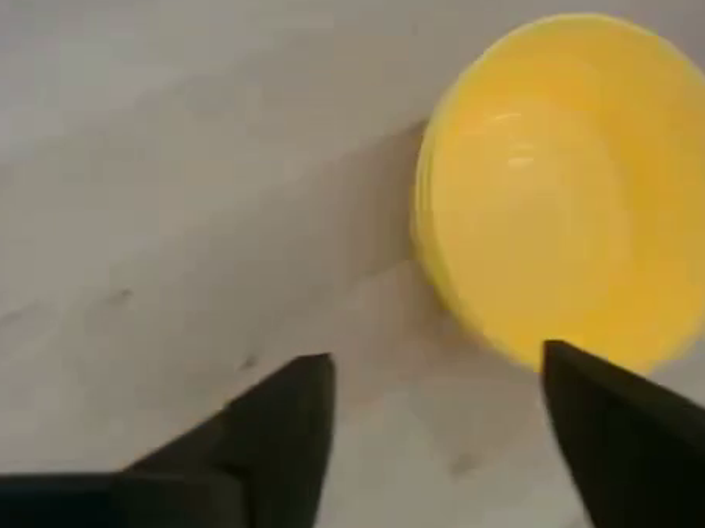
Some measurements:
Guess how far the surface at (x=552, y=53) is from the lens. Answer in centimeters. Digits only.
19
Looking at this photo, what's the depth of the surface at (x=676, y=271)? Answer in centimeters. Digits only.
20
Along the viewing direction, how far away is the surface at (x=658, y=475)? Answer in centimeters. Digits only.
6
